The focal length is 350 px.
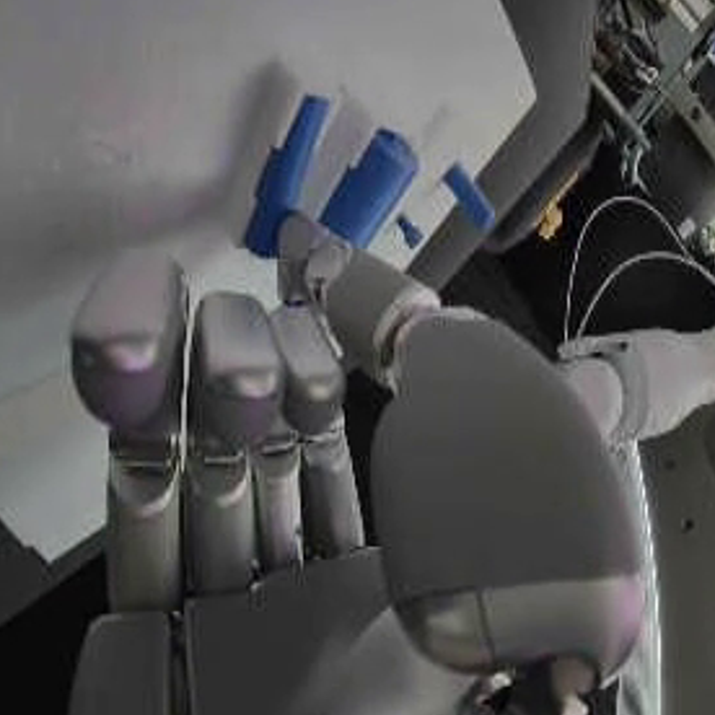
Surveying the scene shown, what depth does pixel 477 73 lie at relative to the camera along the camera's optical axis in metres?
0.166

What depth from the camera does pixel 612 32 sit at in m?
0.819

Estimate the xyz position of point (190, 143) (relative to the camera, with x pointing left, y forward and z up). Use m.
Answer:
(0.050, 0.089, 0.051)

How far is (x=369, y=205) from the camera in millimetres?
135

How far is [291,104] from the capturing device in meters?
0.105

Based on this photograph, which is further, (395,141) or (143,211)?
(395,141)

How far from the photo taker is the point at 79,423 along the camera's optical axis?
137 mm

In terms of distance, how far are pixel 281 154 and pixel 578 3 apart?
255 millimetres

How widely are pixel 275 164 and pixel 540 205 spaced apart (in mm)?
1498

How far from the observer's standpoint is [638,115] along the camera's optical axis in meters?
0.802

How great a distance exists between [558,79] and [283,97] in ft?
1.044

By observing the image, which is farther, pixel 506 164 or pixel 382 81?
pixel 506 164

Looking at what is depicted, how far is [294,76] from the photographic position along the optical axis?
0.319 feet

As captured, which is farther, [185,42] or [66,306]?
[66,306]

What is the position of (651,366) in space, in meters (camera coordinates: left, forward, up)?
(-0.338, 0.315, -0.010)

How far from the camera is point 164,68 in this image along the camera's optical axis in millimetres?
67

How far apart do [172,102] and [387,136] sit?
0.264 ft

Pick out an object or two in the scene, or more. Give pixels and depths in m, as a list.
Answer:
- cylinders (366, 185): 0.130 m
